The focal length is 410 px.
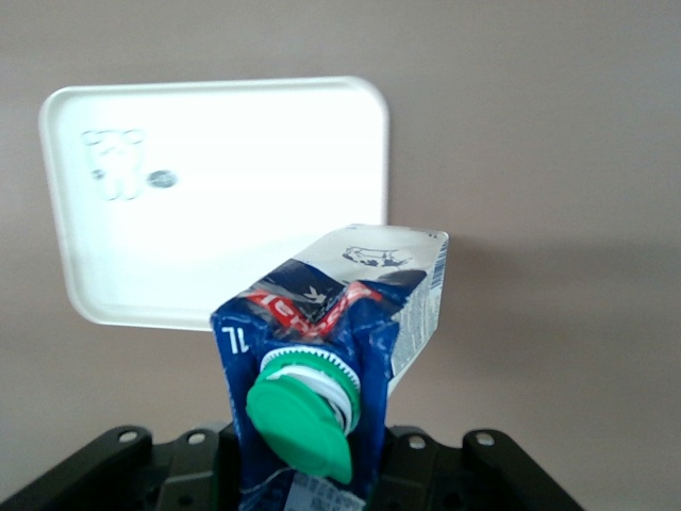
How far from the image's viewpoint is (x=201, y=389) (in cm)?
42.0

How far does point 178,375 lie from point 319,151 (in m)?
0.268

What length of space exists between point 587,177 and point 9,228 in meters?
0.536

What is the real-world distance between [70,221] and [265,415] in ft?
1.267

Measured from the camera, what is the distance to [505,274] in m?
0.350

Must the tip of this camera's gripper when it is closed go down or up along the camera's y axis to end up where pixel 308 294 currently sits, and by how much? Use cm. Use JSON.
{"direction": "up", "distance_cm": 4.8}

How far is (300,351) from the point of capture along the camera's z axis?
0.344 feet

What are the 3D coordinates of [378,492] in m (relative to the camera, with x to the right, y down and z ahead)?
(0.008, 0.052, 0.090)

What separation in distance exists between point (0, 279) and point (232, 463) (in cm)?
45.5

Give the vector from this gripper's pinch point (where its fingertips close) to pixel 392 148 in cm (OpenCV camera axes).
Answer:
(5.1, -14.9, 17.5)

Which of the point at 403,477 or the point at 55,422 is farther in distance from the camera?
the point at 55,422

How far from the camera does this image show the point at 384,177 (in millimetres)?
339

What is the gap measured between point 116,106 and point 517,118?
0.342m

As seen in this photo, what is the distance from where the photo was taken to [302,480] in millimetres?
108

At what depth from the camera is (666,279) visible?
332mm

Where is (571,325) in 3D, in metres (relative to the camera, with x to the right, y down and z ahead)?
(0.197, 0.059, 0.352)

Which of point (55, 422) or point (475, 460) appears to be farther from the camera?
point (55, 422)

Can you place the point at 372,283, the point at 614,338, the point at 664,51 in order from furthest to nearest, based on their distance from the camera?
1. the point at 614,338
2. the point at 664,51
3. the point at 372,283

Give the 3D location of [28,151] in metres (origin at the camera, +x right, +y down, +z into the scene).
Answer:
(-0.299, -0.100, 0.387)

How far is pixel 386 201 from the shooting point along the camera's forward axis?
349mm

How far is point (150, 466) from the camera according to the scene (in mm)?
104

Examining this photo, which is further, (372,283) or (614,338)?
(614,338)

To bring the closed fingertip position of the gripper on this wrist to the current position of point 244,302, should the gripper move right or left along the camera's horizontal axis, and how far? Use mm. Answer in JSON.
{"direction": "left", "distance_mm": 17}

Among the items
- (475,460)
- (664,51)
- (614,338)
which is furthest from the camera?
(614,338)

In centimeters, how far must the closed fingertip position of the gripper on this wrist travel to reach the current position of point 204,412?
31.1

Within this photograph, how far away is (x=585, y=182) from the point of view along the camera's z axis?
1.065 feet

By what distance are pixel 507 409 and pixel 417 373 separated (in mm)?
88
